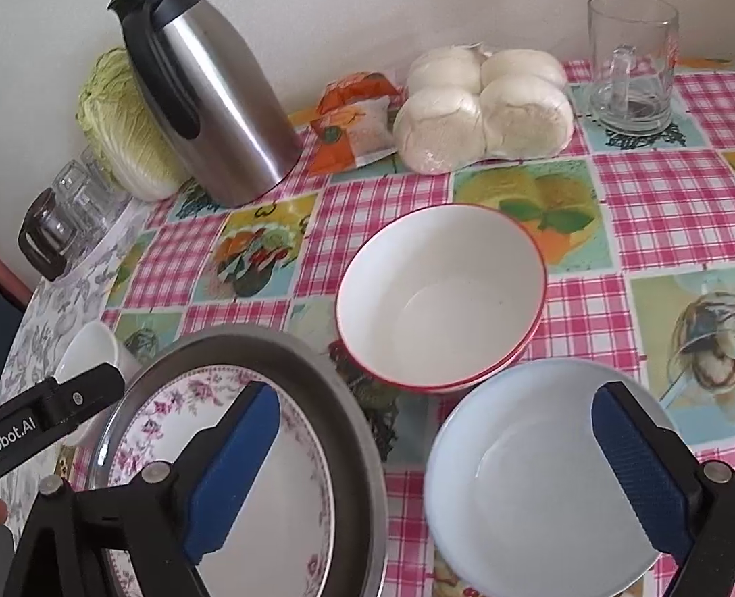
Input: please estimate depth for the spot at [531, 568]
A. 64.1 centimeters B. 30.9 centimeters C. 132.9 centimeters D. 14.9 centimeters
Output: D
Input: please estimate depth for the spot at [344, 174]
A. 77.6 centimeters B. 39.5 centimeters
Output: B
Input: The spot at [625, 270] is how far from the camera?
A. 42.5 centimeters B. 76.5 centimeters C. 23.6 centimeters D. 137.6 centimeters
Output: C
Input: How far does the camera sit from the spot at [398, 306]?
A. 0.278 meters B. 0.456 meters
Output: A
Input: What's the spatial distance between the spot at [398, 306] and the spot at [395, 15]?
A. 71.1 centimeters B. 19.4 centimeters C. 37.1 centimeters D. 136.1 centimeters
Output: C
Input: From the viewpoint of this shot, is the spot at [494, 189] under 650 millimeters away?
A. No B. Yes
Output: B
